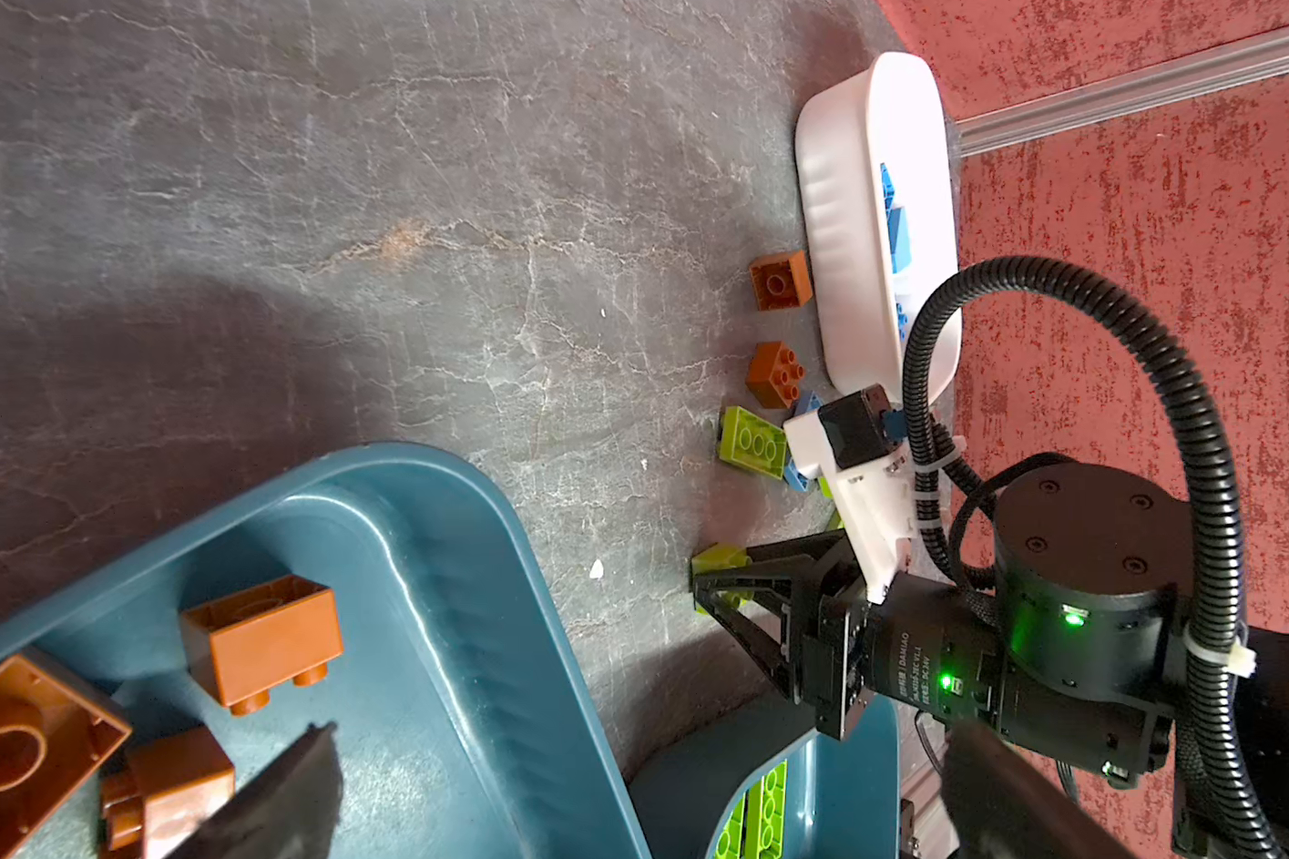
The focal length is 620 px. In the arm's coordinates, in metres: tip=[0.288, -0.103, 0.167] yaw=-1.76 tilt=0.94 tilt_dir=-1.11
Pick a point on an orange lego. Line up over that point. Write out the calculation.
Orange lego: at (3, 754)
Going straight down, the gripper lands at: (317, 611)
Offset right in the picture ~ -0.062 m
Offset up in the picture ~ -0.020 m
Picture right, in the arm's axes = (cos(yaw), sin(yaw)) = (cos(-1.76), sin(-1.76)) = (-0.188, -0.982)
Picture up, in the arm's axes = (-sin(yaw), cos(yaw)) = (0.982, -0.188)
Move = offset right * picture right + offset up * picture up = -0.062 * (-0.188, -0.982) + (-0.020) * (0.982, -0.188) = (-0.008, 0.065) m
Goal = tip + move = (0.288, -0.103) + (-0.008, 0.065) = (0.280, -0.038) m
Length of the move = sqrt((-0.008)**2 + 0.065**2) = 0.065 m
Lined up already (within 0.02 m)? 0.065 >= 0.02, so no
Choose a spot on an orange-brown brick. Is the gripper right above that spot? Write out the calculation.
Orange-brown brick: at (773, 374)
Going straight down, the gripper lands at: (317, 611)
Offset right in the picture ~ 0.287 m
Offset up in the picture ~ 0.085 m
Picture right, in the arm's axes = (cos(yaw), sin(yaw)) = (cos(-1.76), sin(-1.76)) = (-0.188, -0.982)
Picture up, in the arm's axes = (-sin(yaw), cos(yaw)) = (0.982, -0.188)
Move = offset right * picture right + offset up * picture up = 0.287 * (-0.188, -0.982) + 0.085 * (0.982, -0.188) = (0.030, -0.298) m
Goal = tip + move = (0.288, -0.103) + (0.030, -0.298) = (0.318, -0.401) m
Length of the move = sqrt(0.030**2 + (-0.298)**2) = 0.300 m
Lined up (within 0.02 m)? 0.300 >= 0.02, so no
